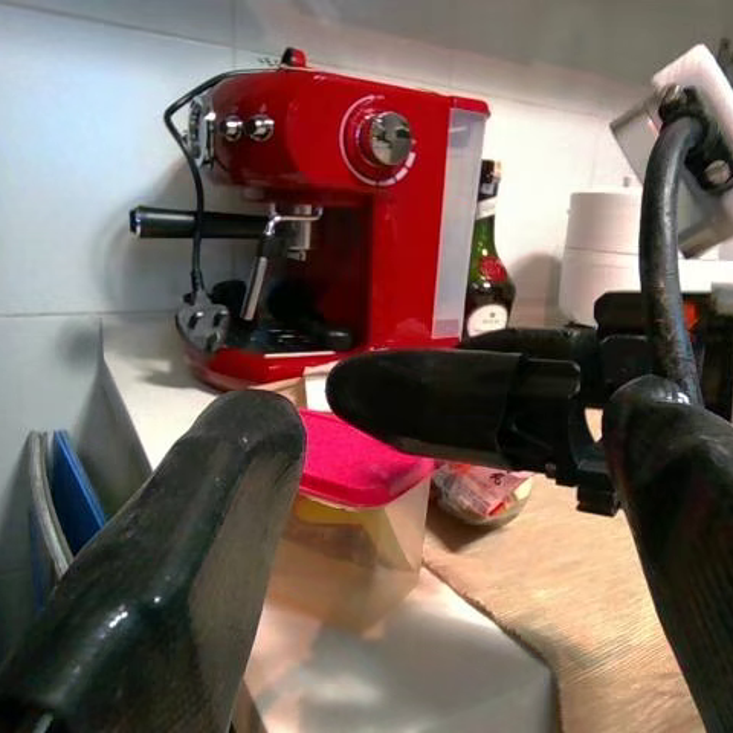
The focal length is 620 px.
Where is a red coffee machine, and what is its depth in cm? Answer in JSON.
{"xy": [361, 167], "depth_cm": 52.3}
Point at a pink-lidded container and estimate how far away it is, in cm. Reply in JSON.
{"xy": [347, 558], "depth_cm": 27.6}
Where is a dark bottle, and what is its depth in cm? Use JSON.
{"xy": [490, 297], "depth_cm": 76.3}
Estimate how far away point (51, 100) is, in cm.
58.4
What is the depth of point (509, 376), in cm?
14.7
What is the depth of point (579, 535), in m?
0.340
